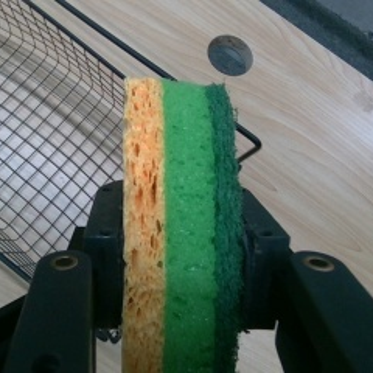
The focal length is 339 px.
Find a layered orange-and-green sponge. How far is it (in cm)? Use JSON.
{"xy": [182, 193], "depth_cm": 7.5}
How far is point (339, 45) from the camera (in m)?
1.190
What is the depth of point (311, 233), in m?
0.313
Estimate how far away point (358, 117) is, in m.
0.357
